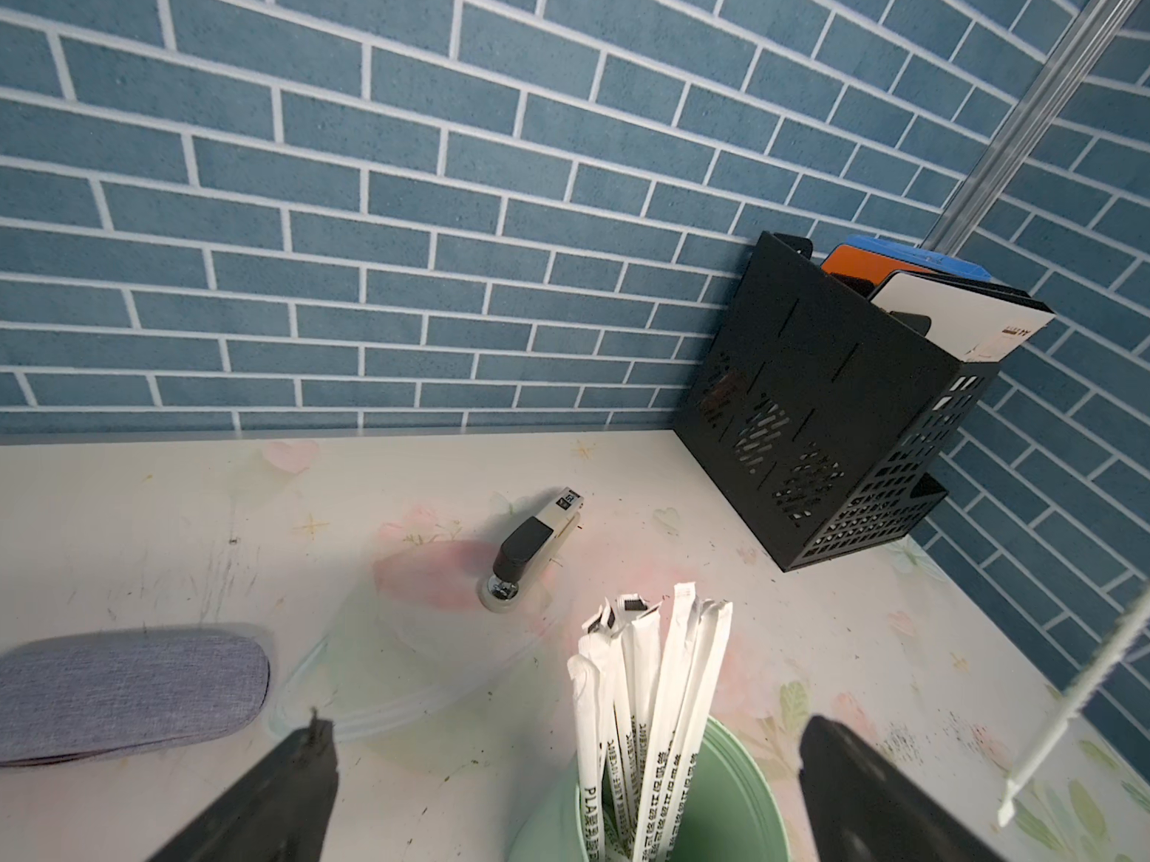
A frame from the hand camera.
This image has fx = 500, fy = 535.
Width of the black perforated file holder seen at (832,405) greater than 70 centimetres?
nope

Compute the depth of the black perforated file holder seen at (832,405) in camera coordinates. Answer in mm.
499

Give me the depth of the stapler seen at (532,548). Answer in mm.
429

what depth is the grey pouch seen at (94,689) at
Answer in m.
0.301

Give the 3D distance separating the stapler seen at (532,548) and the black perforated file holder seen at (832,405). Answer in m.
0.329

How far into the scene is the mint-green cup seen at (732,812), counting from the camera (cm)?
23.9

